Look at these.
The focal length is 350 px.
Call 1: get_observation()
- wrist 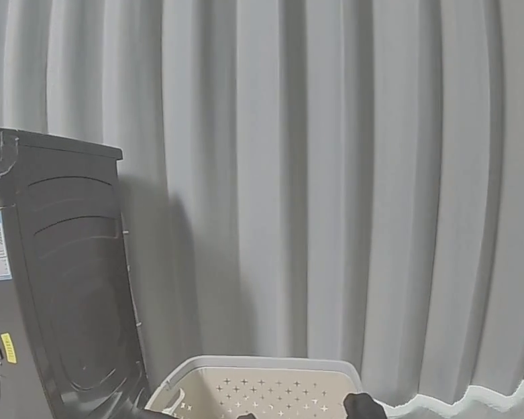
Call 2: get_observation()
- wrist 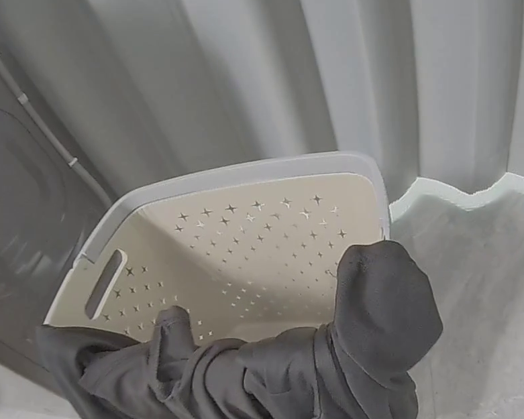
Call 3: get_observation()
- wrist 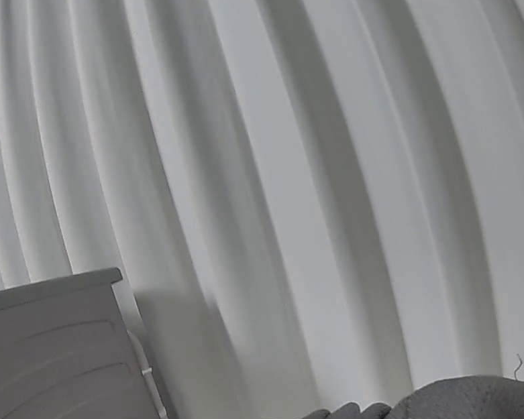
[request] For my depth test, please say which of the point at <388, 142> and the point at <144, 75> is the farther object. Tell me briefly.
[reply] the point at <144, 75>
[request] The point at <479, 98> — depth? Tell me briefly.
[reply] 55.9 centimetres.
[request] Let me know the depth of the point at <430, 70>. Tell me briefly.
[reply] Close to 61.3 centimetres.
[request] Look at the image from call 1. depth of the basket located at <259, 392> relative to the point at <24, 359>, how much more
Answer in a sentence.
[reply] I'd say 19.0 centimetres.
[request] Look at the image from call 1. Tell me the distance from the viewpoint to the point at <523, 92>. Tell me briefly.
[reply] Around 93.2 centimetres.
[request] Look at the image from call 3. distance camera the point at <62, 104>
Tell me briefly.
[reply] 95.5 centimetres, roughly.
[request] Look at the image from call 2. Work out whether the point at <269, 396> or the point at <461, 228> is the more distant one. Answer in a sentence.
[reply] It would be the point at <461, 228>.
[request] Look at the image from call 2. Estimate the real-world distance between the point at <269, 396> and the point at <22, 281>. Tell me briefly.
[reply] About 50.6 centimetres apart.
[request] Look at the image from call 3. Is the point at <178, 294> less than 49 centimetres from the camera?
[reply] No.
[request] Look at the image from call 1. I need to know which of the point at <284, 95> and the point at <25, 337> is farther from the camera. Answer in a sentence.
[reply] The point at <284, 95> is farther.
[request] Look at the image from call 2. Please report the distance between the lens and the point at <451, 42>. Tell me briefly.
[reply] Close to 57.3 centimetres.
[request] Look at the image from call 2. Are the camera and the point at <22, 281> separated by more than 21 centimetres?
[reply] Yes.
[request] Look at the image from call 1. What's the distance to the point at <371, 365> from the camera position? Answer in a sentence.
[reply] Its depth is about 100.4 centimetres.
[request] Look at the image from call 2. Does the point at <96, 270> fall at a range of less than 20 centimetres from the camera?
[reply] No.
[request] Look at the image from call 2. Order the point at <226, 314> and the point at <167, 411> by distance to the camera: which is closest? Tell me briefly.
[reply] Looks like the point at <167, 411>.
